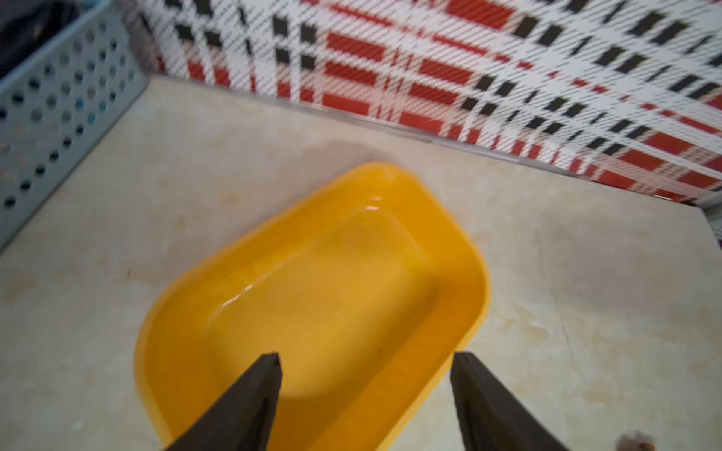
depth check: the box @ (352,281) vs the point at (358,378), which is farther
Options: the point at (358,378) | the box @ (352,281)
the box @ (352,281)
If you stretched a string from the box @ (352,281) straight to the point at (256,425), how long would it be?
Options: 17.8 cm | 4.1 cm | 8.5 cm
17.8 cm
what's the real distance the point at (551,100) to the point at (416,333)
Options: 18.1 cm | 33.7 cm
33.7 cm
